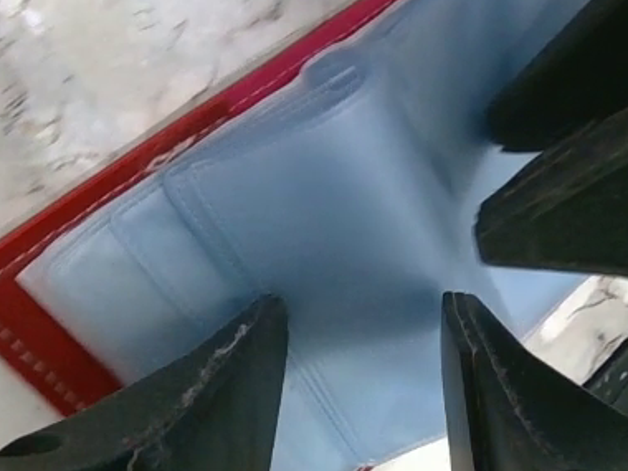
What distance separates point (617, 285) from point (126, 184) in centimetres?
15.6

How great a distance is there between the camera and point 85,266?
13.5 centimetres

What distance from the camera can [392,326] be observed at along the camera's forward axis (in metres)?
0.158

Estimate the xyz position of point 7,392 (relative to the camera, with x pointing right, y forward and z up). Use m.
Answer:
(-0.055, 0.138, -0.029)

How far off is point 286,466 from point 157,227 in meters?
0.064

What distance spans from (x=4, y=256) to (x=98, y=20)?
4.3 centimetres

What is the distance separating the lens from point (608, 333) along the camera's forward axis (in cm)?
22.4

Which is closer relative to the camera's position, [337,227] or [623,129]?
[623,129]

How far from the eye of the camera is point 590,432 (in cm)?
7.4

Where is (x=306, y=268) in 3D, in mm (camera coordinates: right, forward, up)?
(-1, 148, -7)

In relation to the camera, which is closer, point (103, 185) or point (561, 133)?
point (103, 185)

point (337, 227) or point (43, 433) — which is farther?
point (337, 227)

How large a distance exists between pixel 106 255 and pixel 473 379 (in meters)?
0.073

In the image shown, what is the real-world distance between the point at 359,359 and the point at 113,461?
100mm

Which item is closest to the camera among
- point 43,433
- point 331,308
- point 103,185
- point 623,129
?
point 43,433

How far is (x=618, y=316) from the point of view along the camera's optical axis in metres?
0.224

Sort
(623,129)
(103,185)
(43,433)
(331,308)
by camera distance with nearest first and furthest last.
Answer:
(43,433) → (623,129) → (103,185) → (331,308)

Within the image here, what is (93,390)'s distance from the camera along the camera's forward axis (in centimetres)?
14.4

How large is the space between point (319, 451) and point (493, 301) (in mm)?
54

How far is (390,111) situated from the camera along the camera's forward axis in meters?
0.139

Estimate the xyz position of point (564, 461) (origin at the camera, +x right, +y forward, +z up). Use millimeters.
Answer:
(22, 61, -20)

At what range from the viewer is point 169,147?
136 millimetres

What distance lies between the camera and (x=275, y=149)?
0.137 meters
